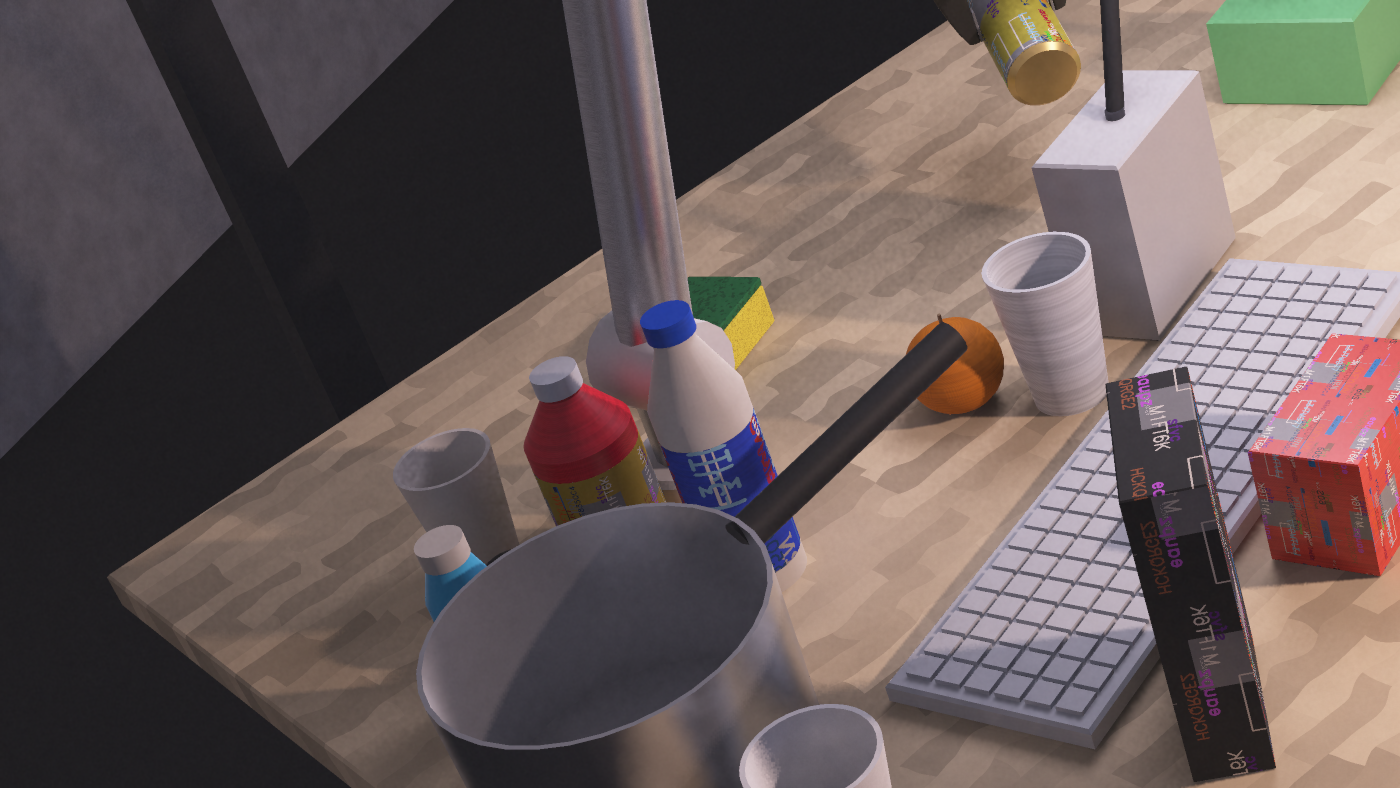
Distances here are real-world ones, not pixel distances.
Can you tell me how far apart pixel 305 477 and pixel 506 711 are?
0.425 meters

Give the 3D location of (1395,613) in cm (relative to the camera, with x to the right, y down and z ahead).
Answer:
(36.5, 11.5, 121.9)

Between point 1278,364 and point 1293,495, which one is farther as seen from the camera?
point 1278,364

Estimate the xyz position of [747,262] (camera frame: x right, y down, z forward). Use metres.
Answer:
(0.036, -0.100, 1.761)

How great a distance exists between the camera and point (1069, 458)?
1.399 m

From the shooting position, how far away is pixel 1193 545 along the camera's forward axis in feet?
3.548

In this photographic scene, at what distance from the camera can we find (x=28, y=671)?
11.198 ft

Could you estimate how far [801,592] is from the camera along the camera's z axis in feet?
4.575

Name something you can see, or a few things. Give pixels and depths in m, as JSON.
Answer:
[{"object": "cup", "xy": [1051, 318], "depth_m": 1.414}, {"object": "pot", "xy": [642, 630], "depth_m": 1.359}]

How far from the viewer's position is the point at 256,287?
428.3cm

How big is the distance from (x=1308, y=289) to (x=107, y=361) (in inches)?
122.60

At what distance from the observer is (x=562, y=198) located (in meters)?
4.193

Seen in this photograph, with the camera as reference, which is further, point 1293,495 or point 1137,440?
point 1293,495

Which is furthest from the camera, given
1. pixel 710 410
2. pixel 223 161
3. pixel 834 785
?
pixel 223 161

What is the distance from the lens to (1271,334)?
1438 mm

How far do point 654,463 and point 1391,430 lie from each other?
476 mm

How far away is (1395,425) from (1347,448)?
3.7 centimetres

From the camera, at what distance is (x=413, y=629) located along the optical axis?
4.888 ft
